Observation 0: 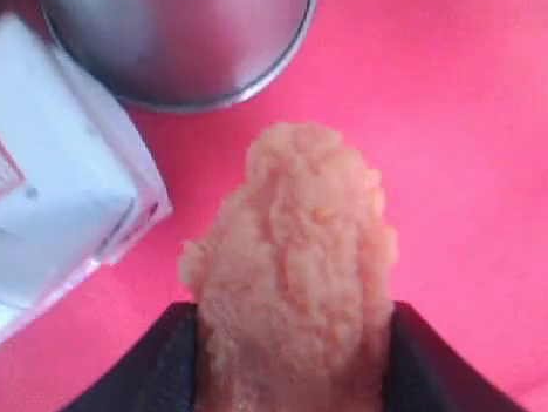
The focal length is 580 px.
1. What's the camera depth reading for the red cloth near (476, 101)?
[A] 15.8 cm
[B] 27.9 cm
A
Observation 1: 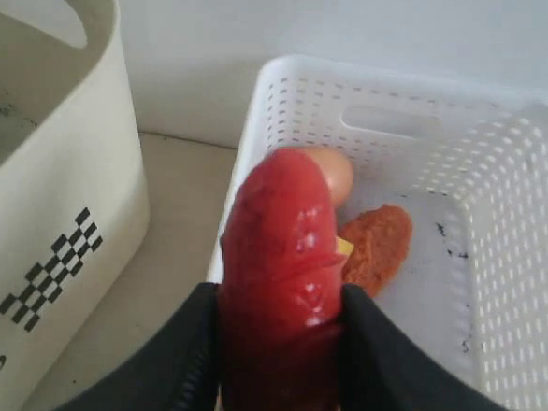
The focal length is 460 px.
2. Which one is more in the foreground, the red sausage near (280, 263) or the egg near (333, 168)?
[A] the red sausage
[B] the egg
A
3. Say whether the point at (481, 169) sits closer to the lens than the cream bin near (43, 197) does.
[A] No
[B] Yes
A
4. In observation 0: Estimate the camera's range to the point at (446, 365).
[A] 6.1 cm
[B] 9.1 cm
B
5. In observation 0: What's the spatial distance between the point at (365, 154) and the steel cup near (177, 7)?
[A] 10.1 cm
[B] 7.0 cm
B
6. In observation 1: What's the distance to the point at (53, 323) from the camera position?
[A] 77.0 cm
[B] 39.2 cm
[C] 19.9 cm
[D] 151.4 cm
C
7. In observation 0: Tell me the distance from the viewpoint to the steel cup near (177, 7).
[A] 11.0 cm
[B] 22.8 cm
A
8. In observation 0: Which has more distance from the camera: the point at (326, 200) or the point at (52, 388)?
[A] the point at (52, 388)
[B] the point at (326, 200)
A
